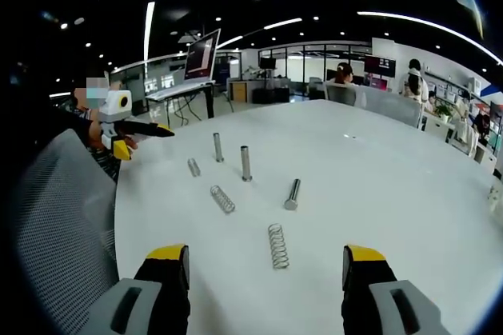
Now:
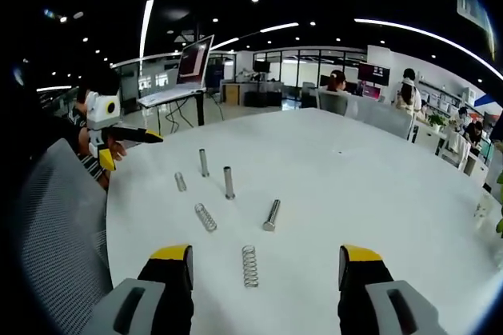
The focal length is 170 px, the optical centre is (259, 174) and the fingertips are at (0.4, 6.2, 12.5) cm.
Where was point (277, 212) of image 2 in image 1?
[298, 191]
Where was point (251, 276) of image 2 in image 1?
[280, 257]
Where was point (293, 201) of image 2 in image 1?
[312, 181]
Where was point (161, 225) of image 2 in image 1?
[175, 210]
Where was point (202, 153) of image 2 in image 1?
[216, 138]
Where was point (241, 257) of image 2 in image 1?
[268, 236]
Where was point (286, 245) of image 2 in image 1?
[311, 224]
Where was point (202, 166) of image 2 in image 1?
[216, 152]
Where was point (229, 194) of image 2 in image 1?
[246, 176]
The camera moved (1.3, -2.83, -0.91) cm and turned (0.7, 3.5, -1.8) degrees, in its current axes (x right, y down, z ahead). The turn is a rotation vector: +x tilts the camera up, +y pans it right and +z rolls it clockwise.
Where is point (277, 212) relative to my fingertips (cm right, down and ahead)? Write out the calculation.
Same point in image 1: (298, 191)
Lens distortion: small
With the camera's turn undone = (298, 191) rotated by (-0.7, -3.5, 1.8) degrees = (287, 194)
Disparity in y = 194 - 212 = -18 px
Pixels from centre = 194 - 174 = 20 px
Depth = (focal length · move down - pixels from centre · move ahead) / disparity = (170 · (-2.83) - 20 · (-0.91)) / (-18) = (-481.1 - (-18.2)) / (-18) = -462.9 / (-18) = 25.7 cm
Right of the camera ≈ 2.7 cm
Down from the camera ≈ 5.9 cm
From the fingertips = (right, down, depth) - fingertips = (2.7, 5.9, 25.7) - (0.4, 6.2, 12.5) = (2.3, -0.3, 13.2) cm
If I closed now, would that point be between the fingertips? no
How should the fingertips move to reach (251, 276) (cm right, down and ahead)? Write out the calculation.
Same point in image 1: (280, 257)
Lens distortion: too large to triangulate
Estimated depth ≈ 17.2 cm
Right of the camera ≈ -1.0 cm
Down from the camera ≈ 11.8 cm
From the fingertips = (right, down, depth) - fingertips = (-1.0, 11.8, 17.2) - (0.4, 6.2, 12.5) = (-1.4, 5.6, 4.7) cm
If I closed now, would that point be between the fingertips? no
